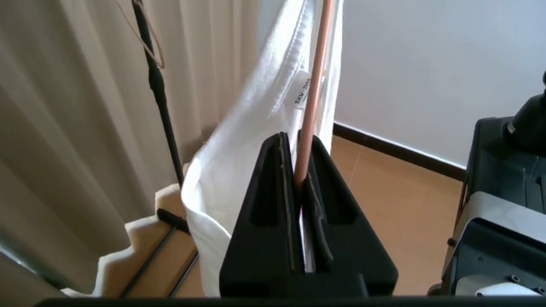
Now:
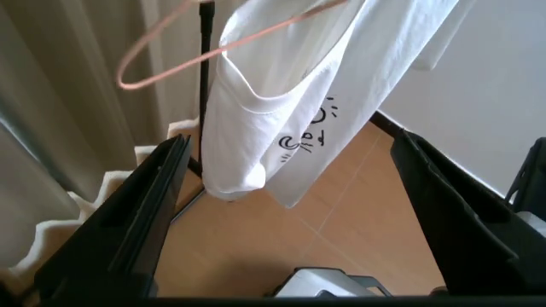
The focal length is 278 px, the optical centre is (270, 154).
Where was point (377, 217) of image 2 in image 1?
[381, 230]
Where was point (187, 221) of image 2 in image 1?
[192, 287]
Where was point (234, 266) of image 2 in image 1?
out of view
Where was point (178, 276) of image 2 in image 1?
out of view
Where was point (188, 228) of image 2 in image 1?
[194, 294]
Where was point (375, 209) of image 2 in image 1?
[377, 223]
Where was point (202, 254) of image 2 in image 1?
out of view
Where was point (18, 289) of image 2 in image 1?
out of view
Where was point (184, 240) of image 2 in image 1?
out of view
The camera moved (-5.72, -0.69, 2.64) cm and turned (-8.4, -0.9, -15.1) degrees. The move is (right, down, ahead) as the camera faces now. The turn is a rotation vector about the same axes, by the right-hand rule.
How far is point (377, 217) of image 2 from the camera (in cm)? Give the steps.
Same point in image 1: (381, 230)
Lens distortion: small
Corrected for the turn = (381, 230) rotated by (8.4, 0.9, 15.1) degrees = (364, 214)
Parallax in x = 364 - 377 = -13 px
Pixels from centre = 364 - 270 = 94 px
Depth = (focal length * move right - pixels from centre * move ahead) / parallax = (278 * (-5.72) - 94 * 2.64) / (-13) = (-1590.16 - 248.16) / (-13) = -1838.32 / (-13) = 141.4 cm
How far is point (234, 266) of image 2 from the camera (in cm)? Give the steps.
Same point in image 1: out of view, so can't triangulate
Depth by eye ≈ 111.4 cm
